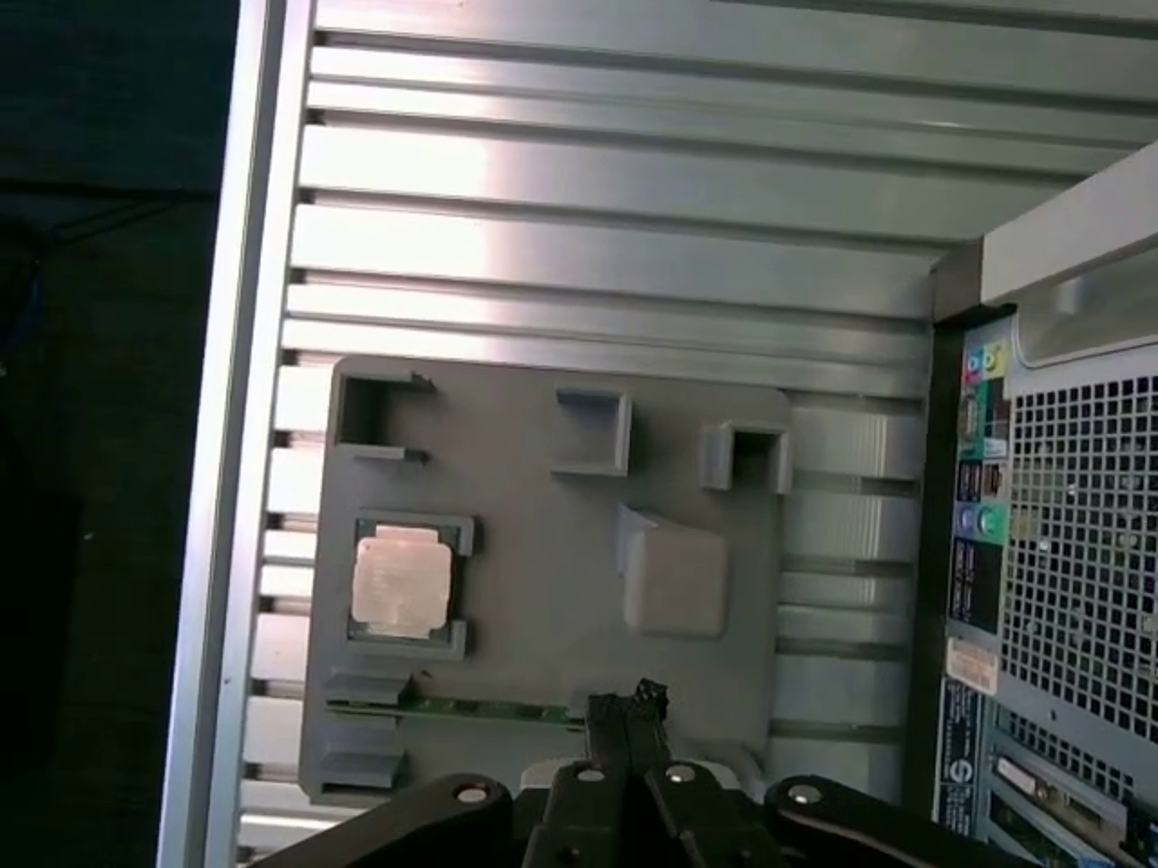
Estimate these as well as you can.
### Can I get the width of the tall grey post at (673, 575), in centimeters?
2.9 cm

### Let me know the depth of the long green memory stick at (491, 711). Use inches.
12.6 in

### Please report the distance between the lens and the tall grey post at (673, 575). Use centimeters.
19.6 cm

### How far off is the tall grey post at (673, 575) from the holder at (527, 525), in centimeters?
14.7 cm

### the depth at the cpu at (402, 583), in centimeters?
31.8 cm

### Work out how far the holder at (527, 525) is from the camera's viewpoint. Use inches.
13.2 in

